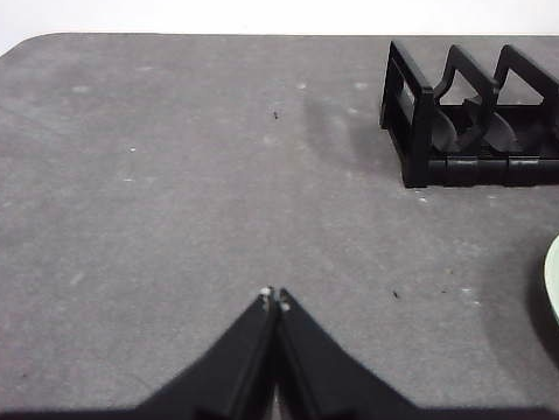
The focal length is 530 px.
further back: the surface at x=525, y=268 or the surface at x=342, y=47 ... the surface at x=342, y=47
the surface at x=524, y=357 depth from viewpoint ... 269 mm
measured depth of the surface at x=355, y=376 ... 89 mm
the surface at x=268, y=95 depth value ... 552 mm
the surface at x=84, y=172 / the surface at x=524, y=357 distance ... 327 mm
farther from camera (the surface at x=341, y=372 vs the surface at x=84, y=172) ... the surface at x=84, y=172
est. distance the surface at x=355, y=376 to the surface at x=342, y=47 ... 652 mm
